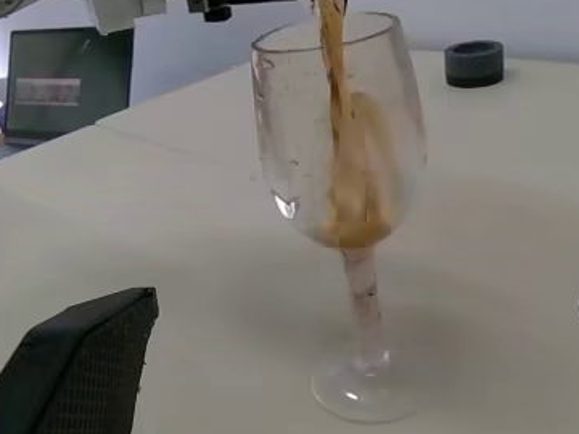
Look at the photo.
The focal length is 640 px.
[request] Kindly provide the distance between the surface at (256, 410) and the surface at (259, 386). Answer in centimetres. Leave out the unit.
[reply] 1.6
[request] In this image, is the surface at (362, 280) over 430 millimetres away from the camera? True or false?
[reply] False.
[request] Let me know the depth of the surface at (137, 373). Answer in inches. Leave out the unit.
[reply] 3.7
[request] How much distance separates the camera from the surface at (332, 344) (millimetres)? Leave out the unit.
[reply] 332
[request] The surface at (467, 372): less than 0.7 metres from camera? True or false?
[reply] True.
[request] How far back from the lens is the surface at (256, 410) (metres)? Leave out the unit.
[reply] 0.300
